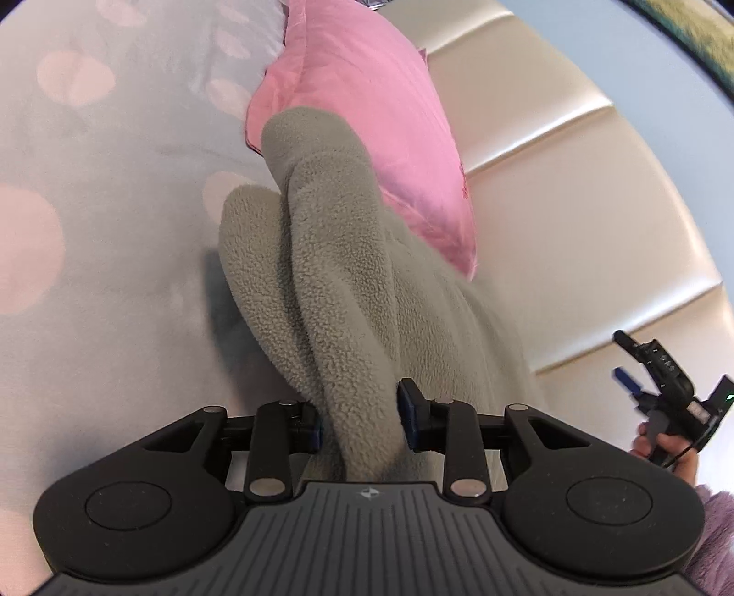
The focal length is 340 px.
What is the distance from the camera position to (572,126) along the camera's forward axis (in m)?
0.62

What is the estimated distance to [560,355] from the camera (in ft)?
2.04

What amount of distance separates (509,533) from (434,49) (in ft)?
3.90

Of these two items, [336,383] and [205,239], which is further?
[205,239]

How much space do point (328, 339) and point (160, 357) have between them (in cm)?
10.6

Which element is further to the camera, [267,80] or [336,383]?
[267,80]

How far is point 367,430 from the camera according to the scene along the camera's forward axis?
10.9cm

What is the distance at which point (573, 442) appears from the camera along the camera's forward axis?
74 mm

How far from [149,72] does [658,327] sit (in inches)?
34.44

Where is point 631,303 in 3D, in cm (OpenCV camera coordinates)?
(52.8, -0.7, 54.0)

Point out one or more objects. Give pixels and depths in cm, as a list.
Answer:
- pink pillow (367, 115): 40.4 cm
- spotted bedsheet (92, 220): 14.5 cm

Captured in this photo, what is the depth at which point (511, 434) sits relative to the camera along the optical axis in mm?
85

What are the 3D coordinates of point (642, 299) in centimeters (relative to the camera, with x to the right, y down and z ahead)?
(55.0, -1.6, 52.6)

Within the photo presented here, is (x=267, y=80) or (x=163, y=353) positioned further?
(x=267, y=80)

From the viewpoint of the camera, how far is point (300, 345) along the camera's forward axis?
12.8 centimetres

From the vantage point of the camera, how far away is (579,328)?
604 mm

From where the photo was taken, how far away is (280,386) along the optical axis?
8.68 inches

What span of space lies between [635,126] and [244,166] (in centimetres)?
93.8
